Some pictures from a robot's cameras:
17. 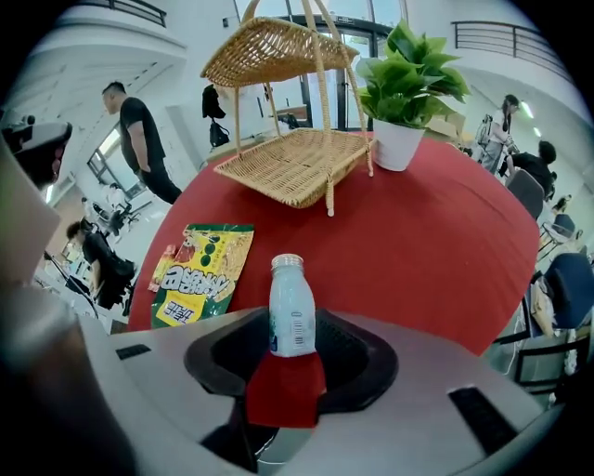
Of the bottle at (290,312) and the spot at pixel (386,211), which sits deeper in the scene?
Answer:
spot at pixel (386,211)
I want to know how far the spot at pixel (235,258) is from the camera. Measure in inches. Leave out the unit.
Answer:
6.4
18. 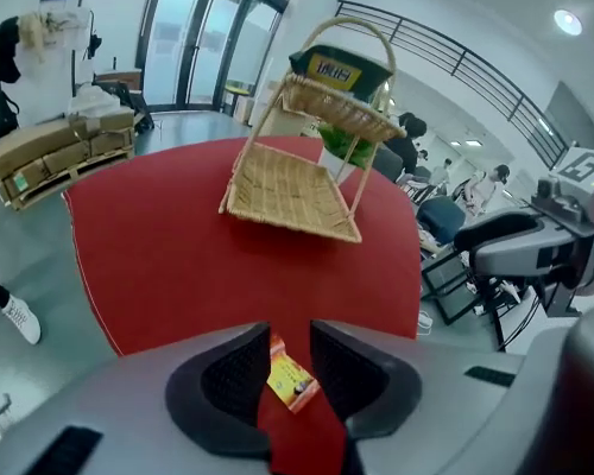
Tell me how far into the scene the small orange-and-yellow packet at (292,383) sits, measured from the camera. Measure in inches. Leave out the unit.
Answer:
6.2
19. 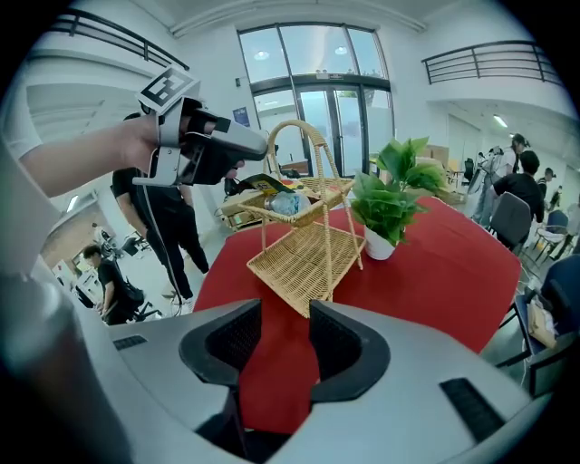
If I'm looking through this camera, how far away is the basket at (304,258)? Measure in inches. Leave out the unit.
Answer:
15.1
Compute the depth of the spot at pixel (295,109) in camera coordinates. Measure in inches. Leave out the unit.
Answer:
94.8
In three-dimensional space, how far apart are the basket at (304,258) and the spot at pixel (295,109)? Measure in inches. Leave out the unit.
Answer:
136.4
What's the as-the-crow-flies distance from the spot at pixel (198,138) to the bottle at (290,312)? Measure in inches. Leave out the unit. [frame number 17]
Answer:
138.2
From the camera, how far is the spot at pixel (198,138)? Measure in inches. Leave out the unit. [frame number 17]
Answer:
84.6
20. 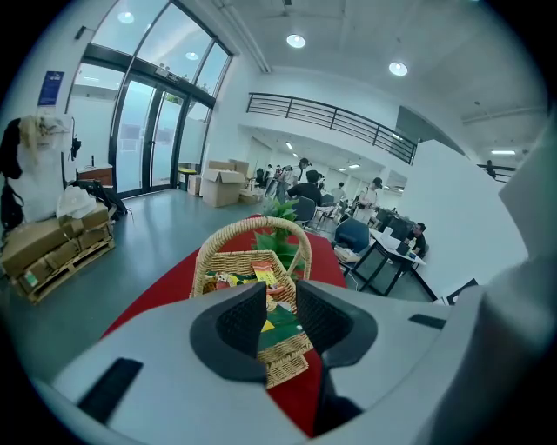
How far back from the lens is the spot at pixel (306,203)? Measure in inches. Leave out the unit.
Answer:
78.0
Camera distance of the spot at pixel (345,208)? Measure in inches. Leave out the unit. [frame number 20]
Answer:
149.8
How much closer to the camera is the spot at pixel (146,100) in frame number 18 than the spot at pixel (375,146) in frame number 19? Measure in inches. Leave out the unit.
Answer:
40.1
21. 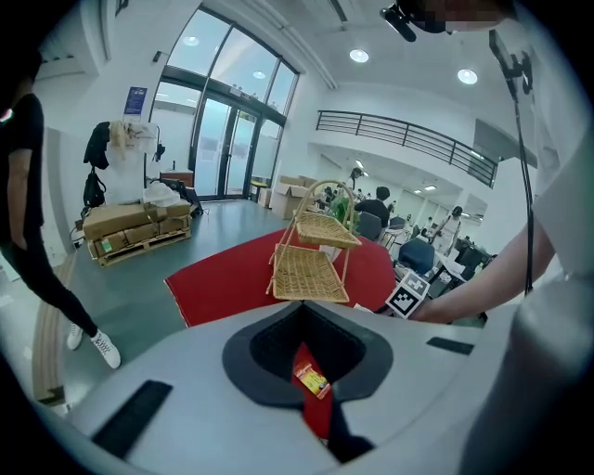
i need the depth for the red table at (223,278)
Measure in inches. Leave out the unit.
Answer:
15.5
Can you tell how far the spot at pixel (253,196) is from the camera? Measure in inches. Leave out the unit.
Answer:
152.6
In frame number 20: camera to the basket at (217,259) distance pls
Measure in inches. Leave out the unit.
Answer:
8.9
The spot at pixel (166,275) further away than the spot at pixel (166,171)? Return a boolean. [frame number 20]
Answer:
false
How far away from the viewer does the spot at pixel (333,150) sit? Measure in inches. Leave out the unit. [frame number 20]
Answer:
158.9
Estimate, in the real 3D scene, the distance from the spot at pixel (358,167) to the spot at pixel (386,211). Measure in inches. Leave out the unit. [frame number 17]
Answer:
5.4
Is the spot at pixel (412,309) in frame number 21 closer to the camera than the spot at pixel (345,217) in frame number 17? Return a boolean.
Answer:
false
